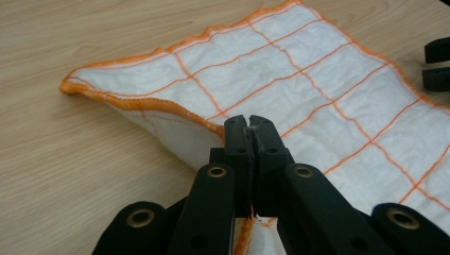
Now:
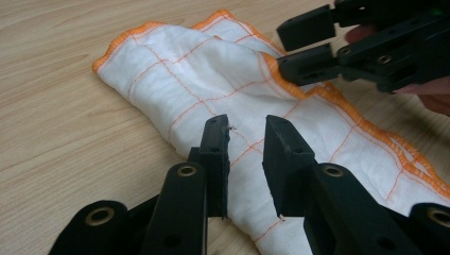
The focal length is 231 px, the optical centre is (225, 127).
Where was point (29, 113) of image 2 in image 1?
[156, 58]
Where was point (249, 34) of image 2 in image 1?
[317, 19]
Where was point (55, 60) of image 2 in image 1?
[168, 23]
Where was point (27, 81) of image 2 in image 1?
[150, 36]
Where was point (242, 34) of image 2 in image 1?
[312, 18]
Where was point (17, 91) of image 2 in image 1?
[145, 42]
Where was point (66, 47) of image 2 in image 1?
[174, 14]
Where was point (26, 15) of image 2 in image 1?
out of view
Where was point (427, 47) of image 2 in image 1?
out of view
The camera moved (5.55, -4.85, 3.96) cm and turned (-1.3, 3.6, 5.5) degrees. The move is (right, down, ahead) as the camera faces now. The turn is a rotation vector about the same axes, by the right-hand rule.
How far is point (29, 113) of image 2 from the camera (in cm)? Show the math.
In image 1: (156, 58)
Lens distortion: small
Without the rotation = (156, 58) rotated by (1.3, -3.6, -5.5) degrees = (133, 59)
Parallax in x = 133 - 29 = 104 px
Pixels from centre = 133 - 225 = -92 px
Depth = (focal length * move right - pixels from centre * move ahead) / parallax = (231 * 5.55 - (-92) * 3.96) / 104 = (1282.05 - (-364.32)) / 104 = 1646.37 / 104 = 15.8 cm
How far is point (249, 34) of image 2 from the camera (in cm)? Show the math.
In image 1: (317, 19)
Lens distortion: small
Without the rotation = (317, 19) rotated by (1.3, -3.6, -5.5) degrees = (291, 7)
Parallax in x = 291 - 249 = 42 px
Pixels from centre = 291 - 225 = 66 px
Depth = (focal length * move right - pixels from centre * move ahead) / parallax = (231 * 5.55 - 66 * 3.96) / 42 = (1282.05 - 261.36) / 42 = 1020.69 / 42 = 24.3 cm
